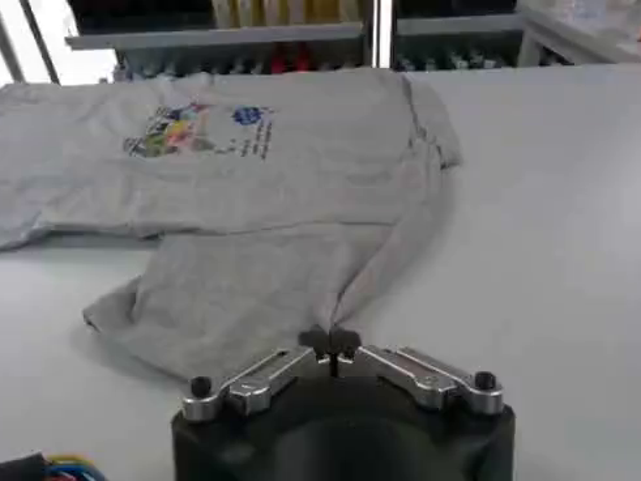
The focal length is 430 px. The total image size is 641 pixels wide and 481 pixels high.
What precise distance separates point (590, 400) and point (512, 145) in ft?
0.772

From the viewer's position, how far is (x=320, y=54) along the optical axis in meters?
1.313

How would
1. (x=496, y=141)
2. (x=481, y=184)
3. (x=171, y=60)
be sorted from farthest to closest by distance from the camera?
(x=171, y=60), (x=496, y=141), (x=481, y=184)

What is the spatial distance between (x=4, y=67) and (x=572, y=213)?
8.354ft

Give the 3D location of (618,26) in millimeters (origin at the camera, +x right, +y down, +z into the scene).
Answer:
(485, -347, 707)

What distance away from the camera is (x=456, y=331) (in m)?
0.212

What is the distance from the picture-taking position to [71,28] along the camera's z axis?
4.302 feet

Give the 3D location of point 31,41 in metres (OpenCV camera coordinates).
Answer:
(-1.300, -0.895, 1.936)

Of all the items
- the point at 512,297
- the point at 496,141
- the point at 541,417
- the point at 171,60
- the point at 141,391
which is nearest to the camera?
the point at 541,417

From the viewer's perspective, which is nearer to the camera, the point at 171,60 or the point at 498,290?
the point at 498,290

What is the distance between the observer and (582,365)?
195 millimetres

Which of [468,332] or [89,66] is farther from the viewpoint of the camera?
[89,66]

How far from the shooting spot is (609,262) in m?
0.247

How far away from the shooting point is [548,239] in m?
0.263

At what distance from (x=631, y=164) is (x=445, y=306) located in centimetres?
22.4

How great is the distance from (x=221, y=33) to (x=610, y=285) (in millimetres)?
1259

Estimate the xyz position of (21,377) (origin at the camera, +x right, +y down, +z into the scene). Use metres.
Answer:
(-0.142, 0.065, 0.201)

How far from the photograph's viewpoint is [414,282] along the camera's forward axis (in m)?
0.240

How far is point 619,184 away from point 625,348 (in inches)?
6.19

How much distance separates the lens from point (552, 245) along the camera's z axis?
259mm

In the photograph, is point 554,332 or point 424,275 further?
point 424,275

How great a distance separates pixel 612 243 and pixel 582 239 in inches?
0.67

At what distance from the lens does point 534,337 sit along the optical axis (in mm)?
207
